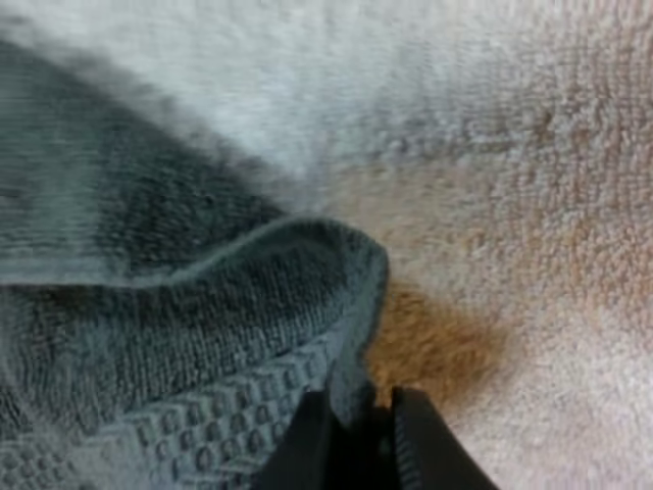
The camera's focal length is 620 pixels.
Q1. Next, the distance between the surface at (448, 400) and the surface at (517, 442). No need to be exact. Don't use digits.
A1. two centimetres

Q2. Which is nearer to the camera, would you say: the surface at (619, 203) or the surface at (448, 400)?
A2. the surface at (619, 203)

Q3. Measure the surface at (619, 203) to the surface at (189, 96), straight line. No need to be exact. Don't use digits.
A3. twelve centimetres

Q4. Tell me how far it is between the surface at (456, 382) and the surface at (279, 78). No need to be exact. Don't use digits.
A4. ten centimetres

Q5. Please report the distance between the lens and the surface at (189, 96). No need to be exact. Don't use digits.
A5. eighteen centimetres

